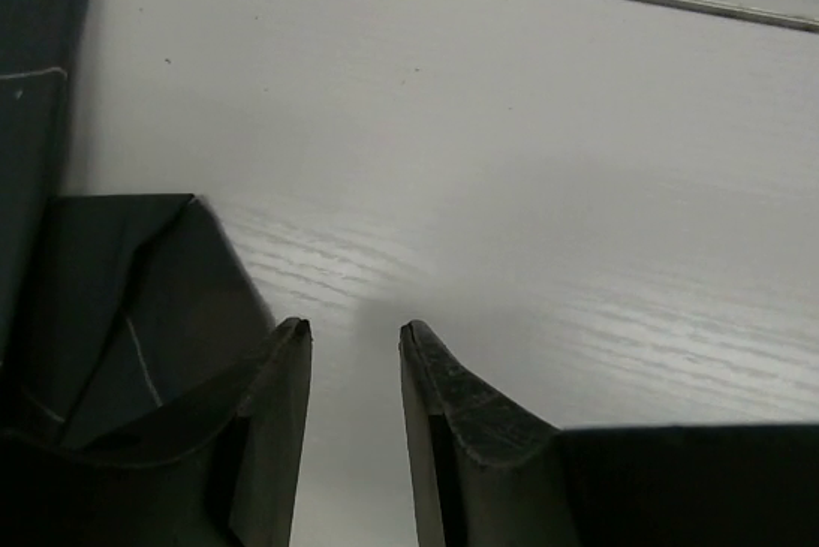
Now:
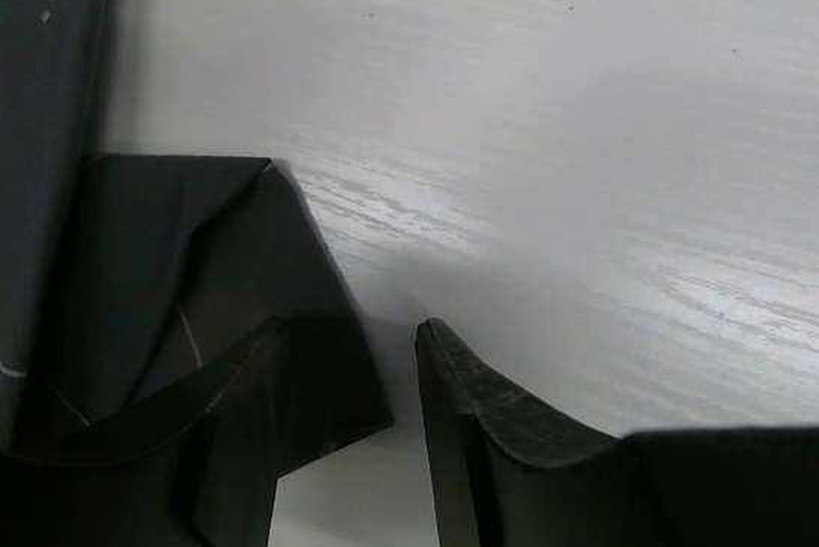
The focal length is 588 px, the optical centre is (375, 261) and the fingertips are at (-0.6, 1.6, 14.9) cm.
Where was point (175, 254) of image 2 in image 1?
[121, 270]
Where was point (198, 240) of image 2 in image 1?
[139, 258]
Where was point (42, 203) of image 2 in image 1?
[15, 234]
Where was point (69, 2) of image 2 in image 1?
[38, 84]
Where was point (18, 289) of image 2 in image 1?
out of view
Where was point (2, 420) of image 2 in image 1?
out of view
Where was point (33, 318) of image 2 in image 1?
[7, 324]
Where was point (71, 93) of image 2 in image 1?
[39, 152]
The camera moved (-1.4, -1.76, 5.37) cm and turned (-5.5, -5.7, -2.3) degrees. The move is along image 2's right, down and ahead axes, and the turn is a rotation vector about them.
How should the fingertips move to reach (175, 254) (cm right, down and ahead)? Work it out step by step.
In image 1: (121, 270)
Lens distortion: small
Without the rotation = (121, 270) rotated by (5.5, 5.7, 2.3) degrees = (188, 205)
Parallax in y = 205 - 254 = -49 px
Pixels from centre = 205 - 261 = -56 px
Depth = (focal length × move down - pixels from centre × move ahead) / parallax = (588 × (-1.76) - (-56) × 5.37) / (-49) = (-1034.88 - (-300.72)) / (-49) = -734.16 / (-49) = 15.0 cm
Right of the camera = (x - centre x) × depth / focal length = (175 - 375) × 15.0 / 588 = -5.1 cm
Down from the camera = (y - centre y) × depth / focal length = (254 - 261) × 15.0 / 588 = -0.2 cm
From the fingertips = (right, down, depth) - fingertips = (-5.1, -0.2, 15.0) - (-0.6, 1.6, 14.9) = (-4.5, -1.8, 0.1) cm
Between the fingers? maybe
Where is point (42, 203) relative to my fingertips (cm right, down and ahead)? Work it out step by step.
In image 1: (15, 234)
Lens distortion: small
Without the rotation = (15, 234) rotated by (5.5, 5.7, 2.3) degrees = (90, 167)
Parallax in x = 90 - 42 = 48 px
Pixels from centre = 90 - 375 = -285 px
Depth = (focal length × move right - pixels from centre × move ahead) / parallax = (588 × (-1.4) - (-285) × 5.37) / 48 = (-823.2 - (-1530.45)) / 48 = 707.25 / 48 = 14.7 cm
Right of the camera = (x - centre x) × depth / focal length = (42 - 375) × 14.7 / 588 = -8.3 cm
Down from the camera = (y - centre y) × depth / focal length = (203 - 261) × 14.7 / 588 = -1.4 cm
From the fingertips = (right, down, depth) - fingertips = (-8.3, -1.4, 14.7) - (-0.6, 1.6, 14.9) = (-7.7, -3.0, -0.2) cm
Between the fingers? no
